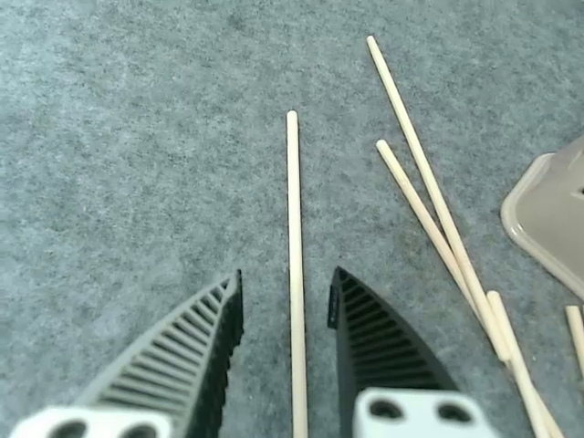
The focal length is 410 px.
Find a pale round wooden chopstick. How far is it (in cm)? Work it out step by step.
Pixel: (449, 227)
Opposite edges: (368, 36), (506, 361)
Apparent span = √((506 - 368)² + (361 - 36)²) = 353 px
Real span ≈ 19.4 cm
Depth = focal length · real span / apparent span = 410 · 19.4 / 353 = 22.5 cm
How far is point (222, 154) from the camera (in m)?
0.21
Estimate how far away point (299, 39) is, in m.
0.24
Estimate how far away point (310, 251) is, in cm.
19.6
